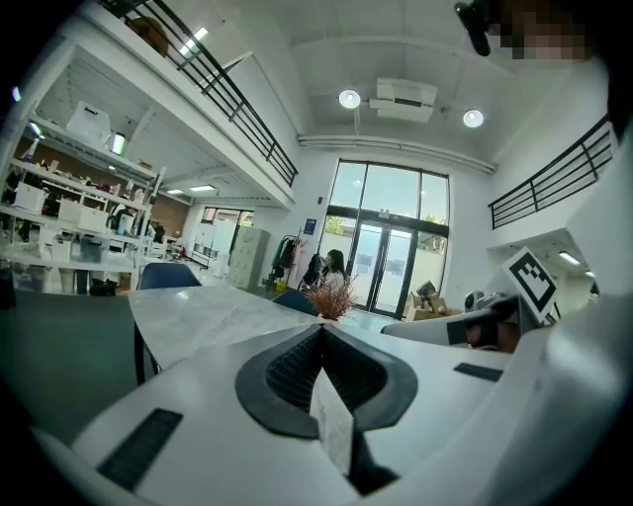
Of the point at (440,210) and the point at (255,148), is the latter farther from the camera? Nope
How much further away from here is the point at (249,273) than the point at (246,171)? 1.37 m
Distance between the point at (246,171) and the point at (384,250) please 3.55 m
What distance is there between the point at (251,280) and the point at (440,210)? 5.50 m
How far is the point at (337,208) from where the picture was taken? 4.00 m
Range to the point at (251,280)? 3.82 m
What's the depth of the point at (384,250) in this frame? 3.64 m
